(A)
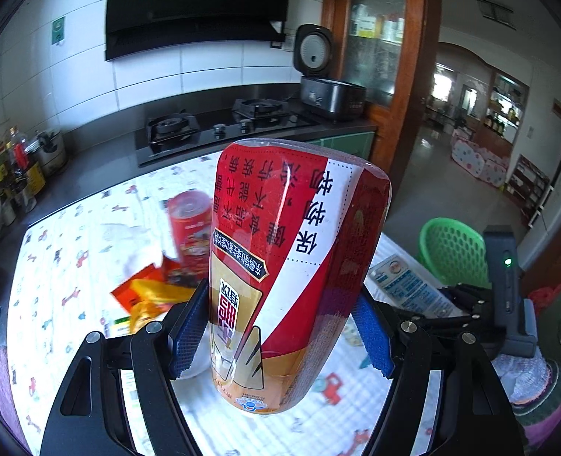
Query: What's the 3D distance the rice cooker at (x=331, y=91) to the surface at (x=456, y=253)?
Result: Looks like 32.3 inches.
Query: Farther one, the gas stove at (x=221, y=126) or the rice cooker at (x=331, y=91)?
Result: Probably the rice cooker.
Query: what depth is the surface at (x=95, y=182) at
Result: 20.1 inches, roughly.
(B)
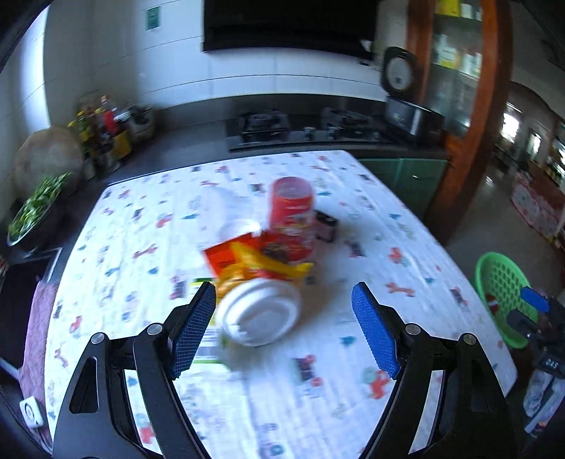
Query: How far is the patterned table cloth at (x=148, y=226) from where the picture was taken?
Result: 15.1 inches from the camera.
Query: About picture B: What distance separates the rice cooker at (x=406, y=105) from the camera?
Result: Roughly 31.2 inches.
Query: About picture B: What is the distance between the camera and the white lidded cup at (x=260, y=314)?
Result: Somewhere near 7.9 inches.
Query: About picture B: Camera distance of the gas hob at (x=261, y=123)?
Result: 32.0 inches, roughly.
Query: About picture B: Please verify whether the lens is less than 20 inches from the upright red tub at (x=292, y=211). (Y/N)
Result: Y.
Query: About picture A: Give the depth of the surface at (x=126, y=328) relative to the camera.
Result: The camera is 9.2 inches from the surface at (x=126, y=328).
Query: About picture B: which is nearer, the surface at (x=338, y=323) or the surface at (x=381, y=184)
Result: Looks like the surface at (x=338, y=323).
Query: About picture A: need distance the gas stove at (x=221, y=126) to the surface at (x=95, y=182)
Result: It's about 18.8 inches.
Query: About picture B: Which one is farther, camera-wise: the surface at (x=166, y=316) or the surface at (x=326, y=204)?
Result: My answer is the surface at (x=326, y=204).
